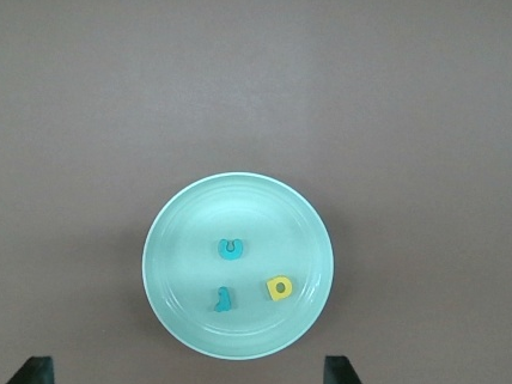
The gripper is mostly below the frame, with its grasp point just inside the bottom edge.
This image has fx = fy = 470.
To point right at the mint-green plate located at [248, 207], I need to shift 41 mm to the right and 17 mm up.
The fingertips would come level with the mint-green plate after a forward move of 333 mm.
